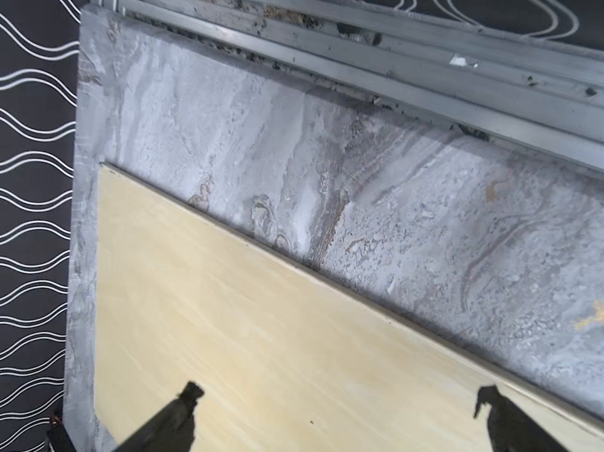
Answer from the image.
### Before grasping, in my camera's picture, do I need to go up or down to point straight at the pale wooden board at pixel <339, 428>?
Go down.

### How far must I translate sideways so my jaws align with the pale wooden board at pixel <339, 428>?
From here, 3 millimeters to the left.

### The pale wooden board at pixel <339, 428> — depth?
The depth is 194 millimeters.

